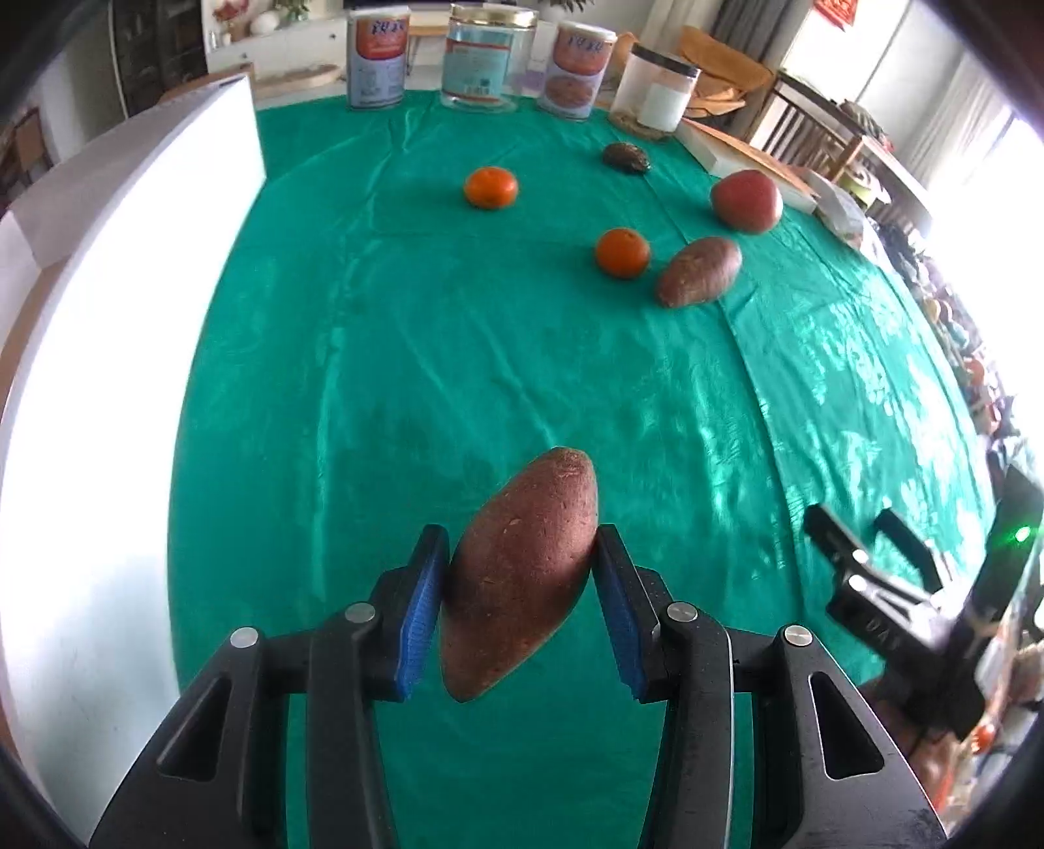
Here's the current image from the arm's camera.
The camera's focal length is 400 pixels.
Prompt: What's the sweet potato's width?
a) 0.036 m b) 0.057 m
Response: a) 0.036 m

Prompt: Checking: how far is the sweet potato from my camera right now?
a) 0.096 m b) 0.052 m
Response: a) 0.096 m

Prompt: what is distance of the green cloth to the camera
a) 0.184 m b) 0.092 m c) 0.046 m
Response: a) 0.184 m

